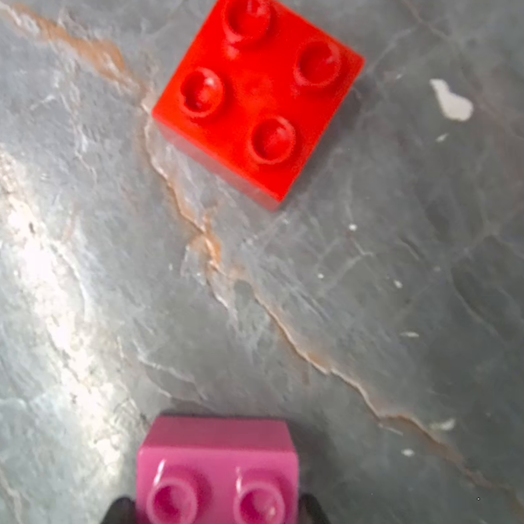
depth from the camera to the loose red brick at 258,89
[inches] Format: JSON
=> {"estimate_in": 3.5}
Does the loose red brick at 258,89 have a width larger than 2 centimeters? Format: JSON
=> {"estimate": true}
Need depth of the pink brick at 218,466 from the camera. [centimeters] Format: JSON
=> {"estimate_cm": 8.7}
